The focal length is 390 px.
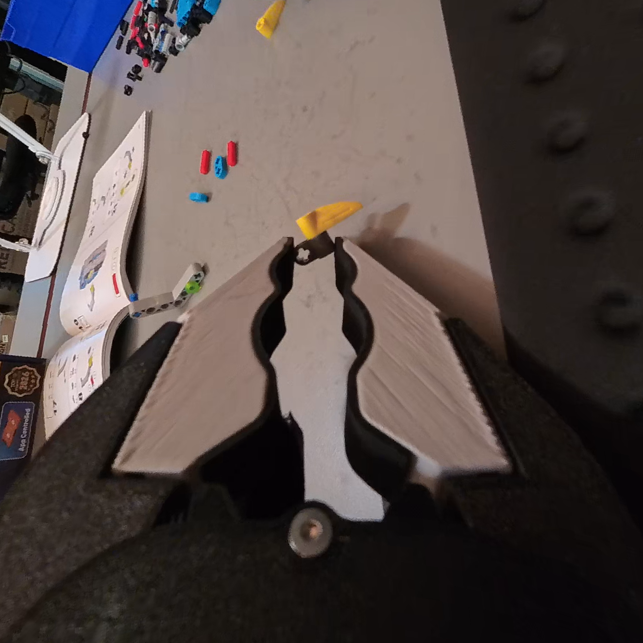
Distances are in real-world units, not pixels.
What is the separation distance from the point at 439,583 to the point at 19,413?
475 mm

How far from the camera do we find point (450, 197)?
0.420 feet

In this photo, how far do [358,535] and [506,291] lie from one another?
6.9 cm

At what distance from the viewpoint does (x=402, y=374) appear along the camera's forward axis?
82 mm

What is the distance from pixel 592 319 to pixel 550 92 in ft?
0.186

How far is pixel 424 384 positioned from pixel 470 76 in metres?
0.092

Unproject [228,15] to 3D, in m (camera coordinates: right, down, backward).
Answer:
(-0.066, -0.223, -0.259)

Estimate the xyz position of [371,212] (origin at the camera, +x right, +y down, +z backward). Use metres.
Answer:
(0.020, -0.044, -0.151)

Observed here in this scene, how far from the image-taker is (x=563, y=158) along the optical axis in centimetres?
8.8

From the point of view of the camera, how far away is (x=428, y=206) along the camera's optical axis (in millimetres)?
134

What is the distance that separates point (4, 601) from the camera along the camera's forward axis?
2.06 inches

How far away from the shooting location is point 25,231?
9.862 feet

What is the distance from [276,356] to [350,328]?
7.5 centimetres

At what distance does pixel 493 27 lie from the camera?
0.338 feet

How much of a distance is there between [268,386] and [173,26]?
0.400 metres

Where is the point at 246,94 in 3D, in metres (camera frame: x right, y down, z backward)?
(-0.046, -0.141, -0.226)

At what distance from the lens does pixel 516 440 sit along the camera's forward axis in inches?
2.78

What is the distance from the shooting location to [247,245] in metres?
0.204
